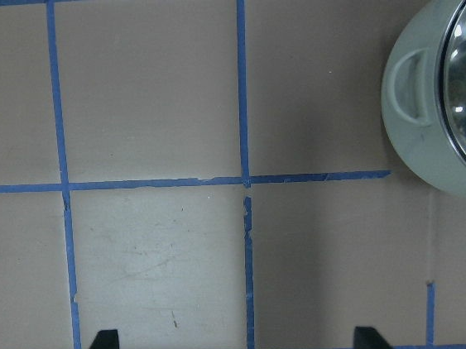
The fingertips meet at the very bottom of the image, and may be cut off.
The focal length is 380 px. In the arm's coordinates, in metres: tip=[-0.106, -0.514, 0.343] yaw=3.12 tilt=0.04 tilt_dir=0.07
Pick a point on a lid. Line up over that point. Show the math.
Lid: at (453, 76)
Spot straight below the gripper: (223, 214)
Offset right in the picture ≈ 0.223 m
Offset up in the picture ≈ 0.151 m
Picture right, in the arm's axes = (cos(yaw), sin(yaw)) = (cos(3.12), sin(3.12)) = (-1.000, 0.022)
Picture up, in the arm's axes = (-sin(yaw), cos(yaw)) = (-0.022, -1.000)
Move = offset right · picture right + offset up · picture up = 0.223 · (-1.000, 0.022) + 0.151 · (-0.022, -1.000) = (-0.226, -0.146) m
Target = tip + move = (-0.106, -0.514) + (-0.226, -0.146) = (-0.332, -0.660) m
Length of the move = √((-0.226)² + (-0.146)²) = 0.269 m
Lined up before the move (within 0.02 m)? 0.269 ≥ 0.02, so no
